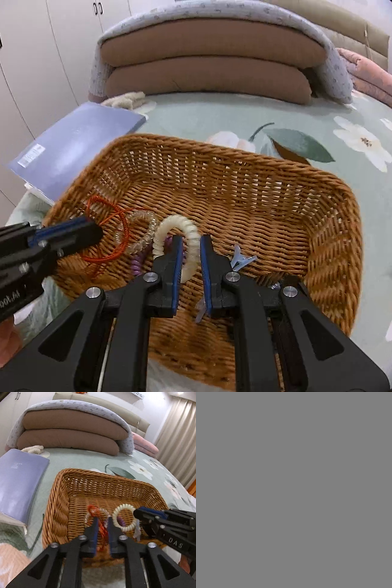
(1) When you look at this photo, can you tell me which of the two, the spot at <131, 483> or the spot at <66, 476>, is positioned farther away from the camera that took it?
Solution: spot at <131, 483>
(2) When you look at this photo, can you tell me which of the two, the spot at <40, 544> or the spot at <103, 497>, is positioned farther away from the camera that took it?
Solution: spot at <103, 497>
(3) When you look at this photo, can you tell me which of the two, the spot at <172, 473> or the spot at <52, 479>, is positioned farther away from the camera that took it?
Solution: spot at <172, 473>
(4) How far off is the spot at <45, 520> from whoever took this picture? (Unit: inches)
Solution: 4.1
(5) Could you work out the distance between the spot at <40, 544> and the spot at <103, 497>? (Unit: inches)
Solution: 7.4
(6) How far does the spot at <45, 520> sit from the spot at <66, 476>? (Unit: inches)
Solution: 4.5
